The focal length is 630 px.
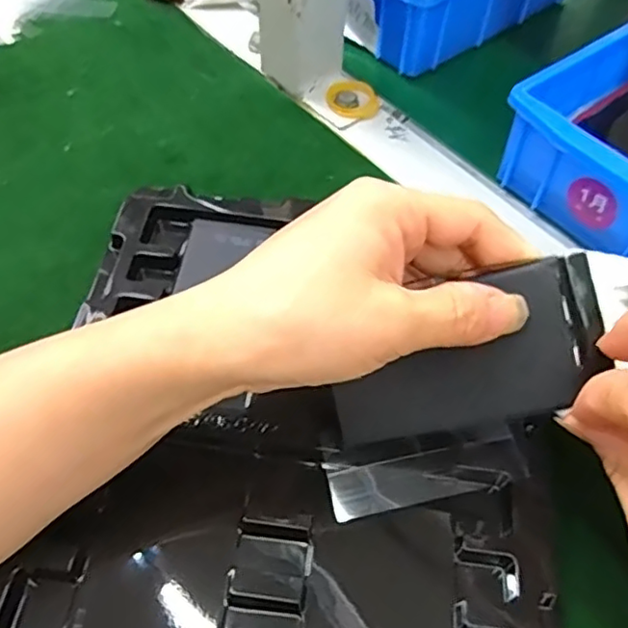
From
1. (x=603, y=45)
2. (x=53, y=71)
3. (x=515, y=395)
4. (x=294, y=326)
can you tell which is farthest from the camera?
(x=53, y=71)

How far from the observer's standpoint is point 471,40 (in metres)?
0.454

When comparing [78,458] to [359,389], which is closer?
[78,458]

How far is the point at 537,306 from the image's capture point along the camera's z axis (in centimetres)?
22.6

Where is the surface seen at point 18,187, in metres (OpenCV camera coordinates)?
(-0.169, -0.072, 0.359)

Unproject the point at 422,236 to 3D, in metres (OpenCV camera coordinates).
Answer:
(0.038, -0.027, 0.221)

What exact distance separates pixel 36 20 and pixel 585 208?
407mm

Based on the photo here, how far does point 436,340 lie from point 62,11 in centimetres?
42.1

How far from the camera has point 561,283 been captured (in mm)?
223

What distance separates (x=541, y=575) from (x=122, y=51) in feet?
1.361

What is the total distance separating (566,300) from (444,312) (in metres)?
0.049

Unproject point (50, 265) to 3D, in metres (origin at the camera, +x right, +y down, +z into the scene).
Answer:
(-0.140, -0.026, 0.334)

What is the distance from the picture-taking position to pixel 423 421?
245mm

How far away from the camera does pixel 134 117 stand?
0.402 m

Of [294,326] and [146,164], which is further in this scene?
[146,164]

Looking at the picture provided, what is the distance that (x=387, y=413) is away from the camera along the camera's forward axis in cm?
24.8

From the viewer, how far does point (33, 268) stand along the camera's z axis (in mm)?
332

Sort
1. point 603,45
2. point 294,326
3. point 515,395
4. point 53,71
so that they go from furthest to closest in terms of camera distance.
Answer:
point 53,71 → point 603,45 → point 515,395 → point 294,326

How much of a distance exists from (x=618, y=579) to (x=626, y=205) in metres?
0.178

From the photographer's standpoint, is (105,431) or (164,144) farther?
(164,144)

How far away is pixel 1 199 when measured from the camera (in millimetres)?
354

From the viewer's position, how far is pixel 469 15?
429 millimetres

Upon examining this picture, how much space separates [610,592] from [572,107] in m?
0.277
